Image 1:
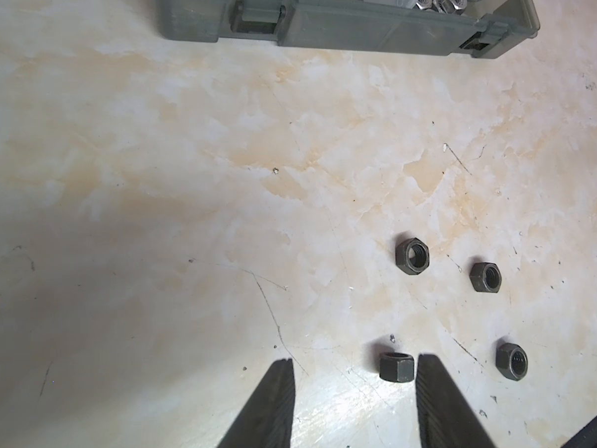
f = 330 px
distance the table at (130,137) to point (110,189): 27 mm
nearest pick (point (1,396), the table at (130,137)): Point (1,396)
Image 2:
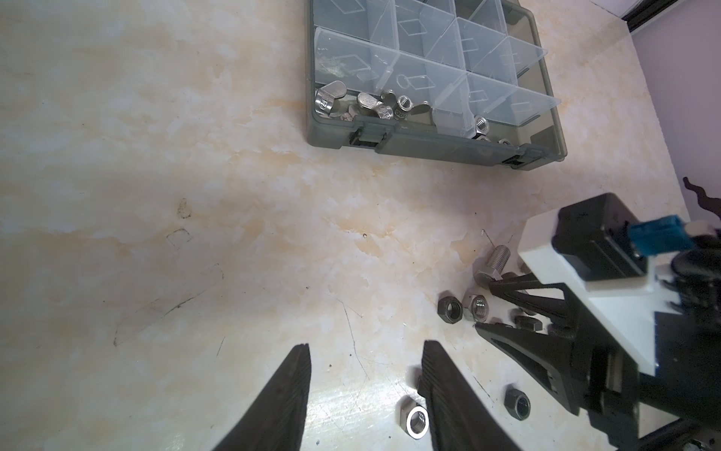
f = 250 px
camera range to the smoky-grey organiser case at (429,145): 237 mm
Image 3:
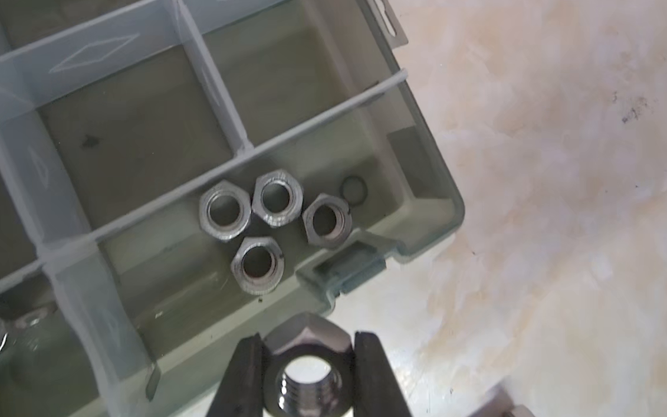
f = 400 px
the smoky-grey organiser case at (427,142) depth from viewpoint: 175 mm
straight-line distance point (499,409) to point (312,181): 156 mm
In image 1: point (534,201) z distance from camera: 278 mm
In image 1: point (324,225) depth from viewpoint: 212 mm
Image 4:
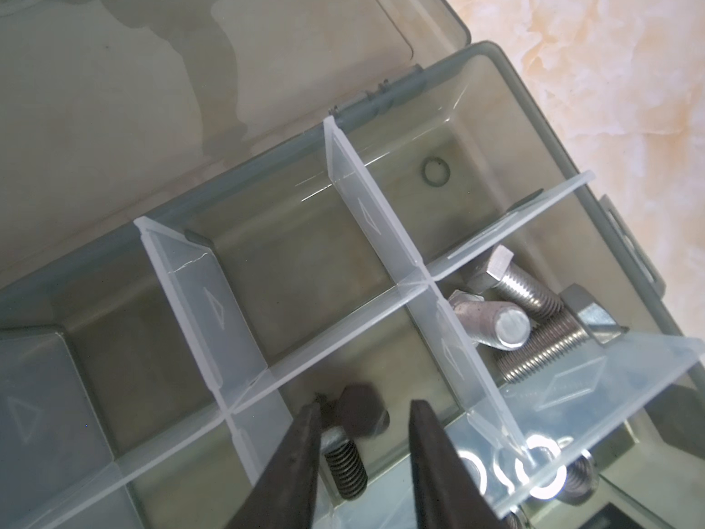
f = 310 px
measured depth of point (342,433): 126 mm
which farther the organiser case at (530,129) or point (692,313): Point (692,313)
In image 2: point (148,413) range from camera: 157 mm
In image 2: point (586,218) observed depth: 127 mm
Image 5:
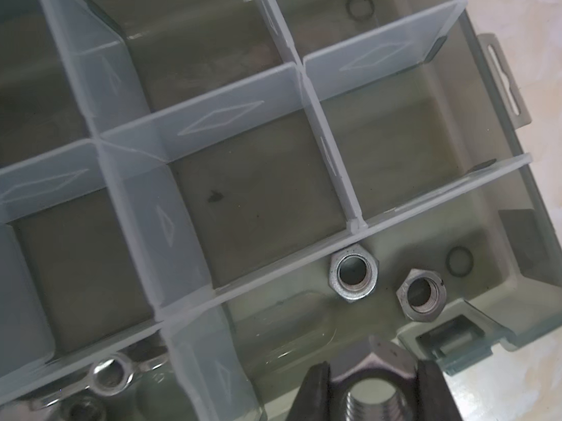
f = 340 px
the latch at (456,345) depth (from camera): 132 mm
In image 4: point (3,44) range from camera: 157 mm
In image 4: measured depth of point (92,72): 158 mm
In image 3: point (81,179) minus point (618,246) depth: -96 mm
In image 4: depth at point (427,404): 91 mm
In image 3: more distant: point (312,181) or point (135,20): Point (312,181)
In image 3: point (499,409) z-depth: 244 mm
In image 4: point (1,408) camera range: 107 mm
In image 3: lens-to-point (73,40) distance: 125 mm
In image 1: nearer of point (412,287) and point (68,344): Point (68,344)
